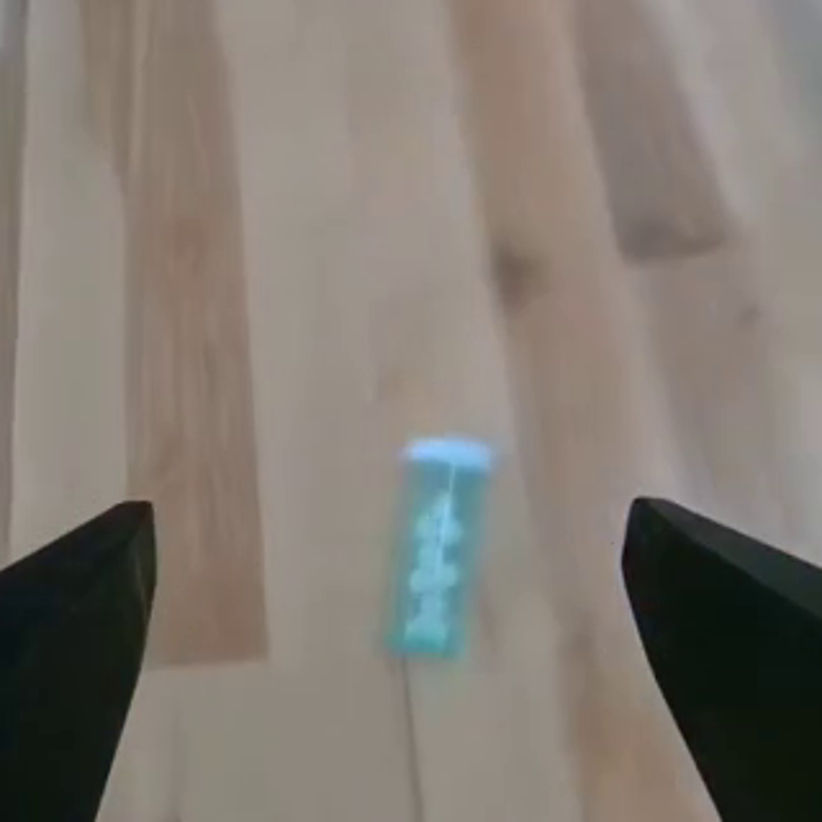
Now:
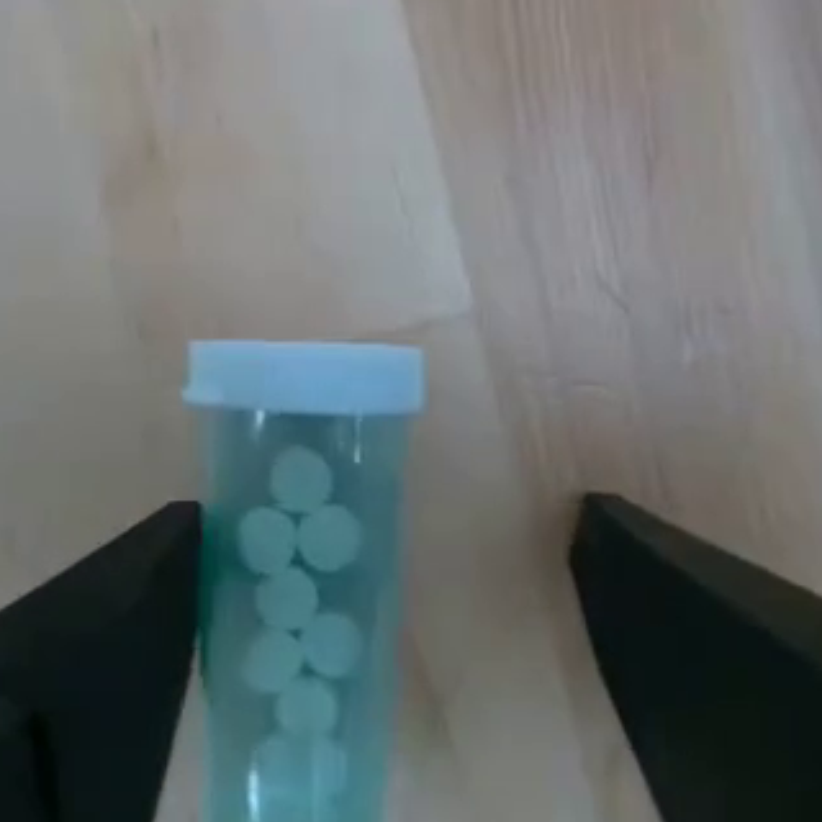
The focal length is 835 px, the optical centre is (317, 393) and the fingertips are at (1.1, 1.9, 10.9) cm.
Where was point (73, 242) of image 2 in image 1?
[363, 409]
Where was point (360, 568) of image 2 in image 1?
[461, 546]
